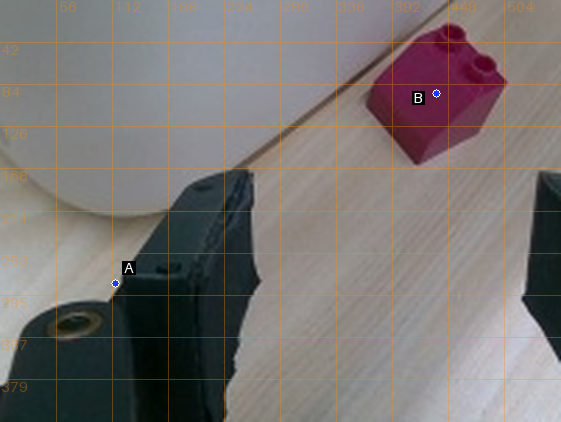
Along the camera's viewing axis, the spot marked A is 18 centimeters out.
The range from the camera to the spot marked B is 20 centimeters.
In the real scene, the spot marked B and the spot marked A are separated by 12 centimeters, point to point.
